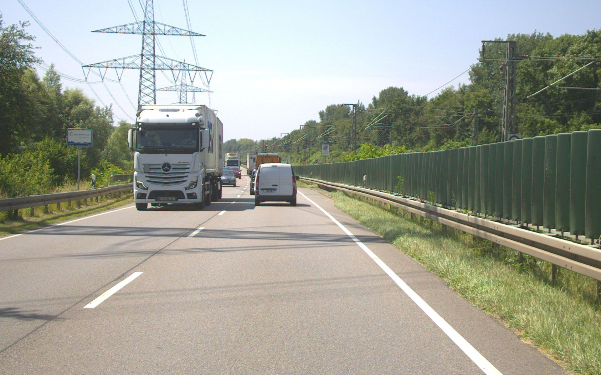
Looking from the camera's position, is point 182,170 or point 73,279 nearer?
point 73,279

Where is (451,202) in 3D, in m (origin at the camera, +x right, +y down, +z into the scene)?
(3.36, 0.42, 23.62)

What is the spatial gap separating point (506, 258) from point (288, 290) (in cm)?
454

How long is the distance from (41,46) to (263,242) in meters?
59.4

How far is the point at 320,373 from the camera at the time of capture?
8.10m

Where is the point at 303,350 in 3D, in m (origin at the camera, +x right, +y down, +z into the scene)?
(0.04, 1.40, 9.05)

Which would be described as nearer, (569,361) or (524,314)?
(569,361)

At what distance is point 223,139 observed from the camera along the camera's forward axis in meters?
47.4

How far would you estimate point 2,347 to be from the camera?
29.5 feet

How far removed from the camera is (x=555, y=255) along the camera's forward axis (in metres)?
12.5

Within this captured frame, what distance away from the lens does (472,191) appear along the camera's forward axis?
20.6 m

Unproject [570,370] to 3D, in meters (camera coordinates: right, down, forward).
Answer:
(2.11, 1.45, 8.34)

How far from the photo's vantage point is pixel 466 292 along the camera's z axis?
43.6 ft

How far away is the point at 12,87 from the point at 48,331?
67.9 metres

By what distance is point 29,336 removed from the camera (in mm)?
9539

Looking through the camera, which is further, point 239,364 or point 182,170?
point 182,170

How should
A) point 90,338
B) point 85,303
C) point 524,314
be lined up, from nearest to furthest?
point 90,338
point 524,314
point 85,303

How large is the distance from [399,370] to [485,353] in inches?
42.1

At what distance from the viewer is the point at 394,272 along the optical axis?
1585cm

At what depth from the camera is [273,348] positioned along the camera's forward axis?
30.0 feet

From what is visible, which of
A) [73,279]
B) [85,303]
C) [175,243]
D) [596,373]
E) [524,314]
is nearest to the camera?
[596,373]

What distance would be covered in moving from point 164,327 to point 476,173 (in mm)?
11092

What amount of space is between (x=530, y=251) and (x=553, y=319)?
141 inches
